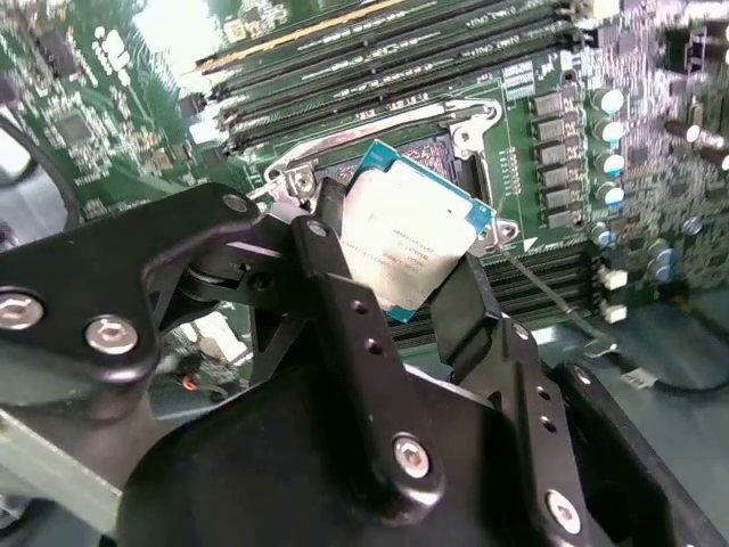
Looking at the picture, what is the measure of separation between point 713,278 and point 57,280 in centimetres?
27.3

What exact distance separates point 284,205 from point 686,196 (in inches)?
7.30

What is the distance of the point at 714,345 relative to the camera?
0.20 meters

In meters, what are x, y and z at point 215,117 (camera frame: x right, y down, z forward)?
(-0.058, -0.059, 0.176)

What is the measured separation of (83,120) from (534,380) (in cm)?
20.1

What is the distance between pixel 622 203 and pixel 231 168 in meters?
0.18

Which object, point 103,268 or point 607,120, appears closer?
point 103,268

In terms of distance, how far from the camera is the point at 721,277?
0.735ft

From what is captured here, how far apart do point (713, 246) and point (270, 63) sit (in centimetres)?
22.0

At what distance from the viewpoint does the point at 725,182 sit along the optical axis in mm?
198

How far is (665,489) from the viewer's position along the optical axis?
8.5cm

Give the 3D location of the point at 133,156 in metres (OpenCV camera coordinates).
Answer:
(-0.101, -0.050, 0.198)

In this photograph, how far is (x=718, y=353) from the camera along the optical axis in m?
0.20

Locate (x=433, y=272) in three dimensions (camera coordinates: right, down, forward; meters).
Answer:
(0.024, 0.001, 0.152)

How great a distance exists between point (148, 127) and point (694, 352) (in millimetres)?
261

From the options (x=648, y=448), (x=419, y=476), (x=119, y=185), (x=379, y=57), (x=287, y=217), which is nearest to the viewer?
(x=419, y=476)

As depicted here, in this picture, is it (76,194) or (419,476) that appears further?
(76,194)

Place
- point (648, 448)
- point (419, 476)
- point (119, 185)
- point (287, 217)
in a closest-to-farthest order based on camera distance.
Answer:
1. point (419, 476)
2. point (648, 448)
3. point (287, 217)
4. point (119, 185)

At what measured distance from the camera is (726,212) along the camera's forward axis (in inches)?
8.10

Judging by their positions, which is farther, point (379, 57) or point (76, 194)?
point (76, 194)

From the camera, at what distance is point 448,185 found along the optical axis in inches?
5.52

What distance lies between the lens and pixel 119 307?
65mm

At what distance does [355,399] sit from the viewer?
0.219 feet
